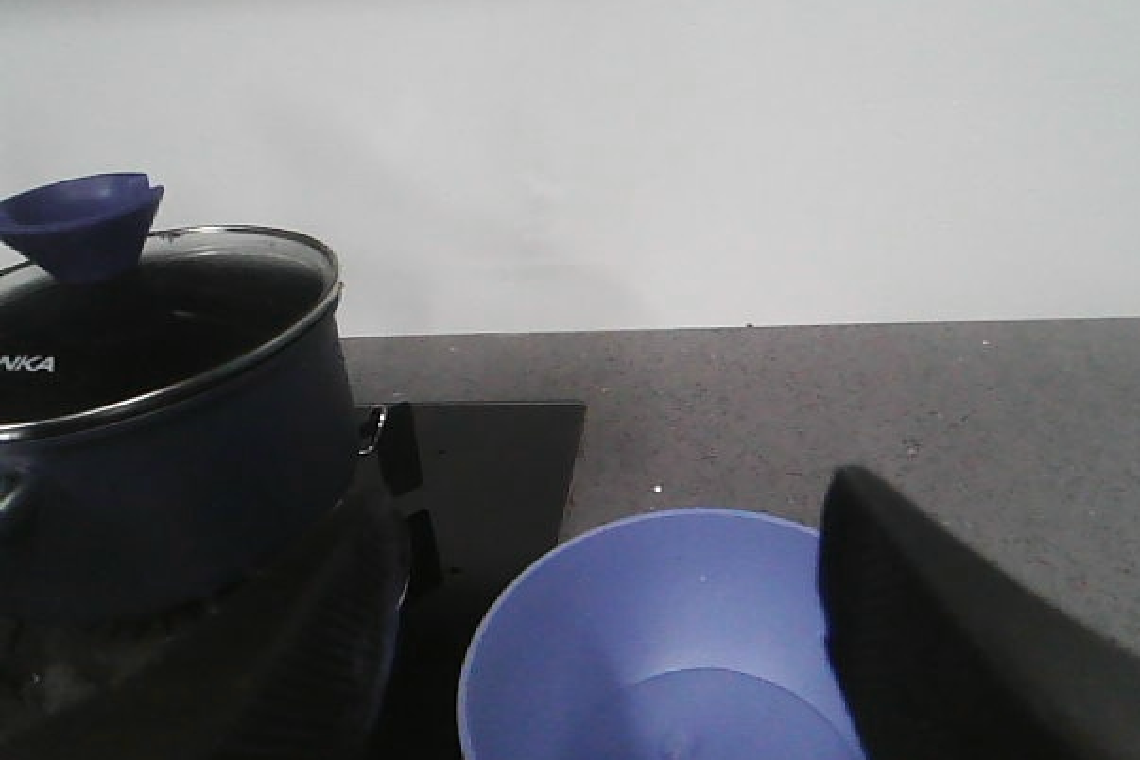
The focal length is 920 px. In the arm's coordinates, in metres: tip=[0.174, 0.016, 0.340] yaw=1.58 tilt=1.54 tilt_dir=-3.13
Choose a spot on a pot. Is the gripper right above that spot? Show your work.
Pot: pixel (178, 422)
Where the gripper would land: below the image
Gap right in the image ≈ -0.147 m
Gap up in the image ≈ 0.171 m
Image right, in the arm's axes = (cos(yaw), sin(yaw)) = (cos(1.58), sin(1.58)) = (-0.009, 1.000)
Image up, in the arm's axes = (-sin(yaw), cos(yaw)) = (-1.000, -0.009)
Move = gap right · image right + gap up · image up = -0.147 · (-0.009, 1.000) + 0.171 · (-1.000, -0.009) = (-0.170, -0.149) m
Target = tip + move = (0.174, 0.016) + (-0.170, -0.149) = (0.004, -0.133) m
Distance to move = √((-0.170)² + (-0.149)²) = 0.226 m
Lined up (within 0.02 m)? 0.226 ≥ 0.02, so no
